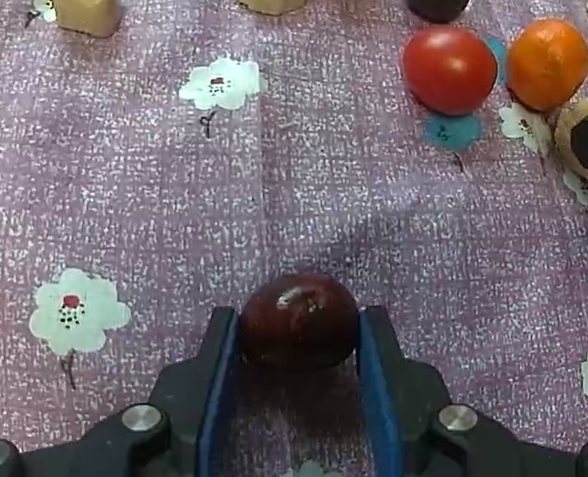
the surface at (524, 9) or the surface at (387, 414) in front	surface at (387, 414)
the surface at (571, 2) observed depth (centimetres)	21.3
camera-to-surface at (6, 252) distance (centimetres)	12.3
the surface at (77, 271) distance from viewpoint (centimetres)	12.6
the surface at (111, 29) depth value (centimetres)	15.2
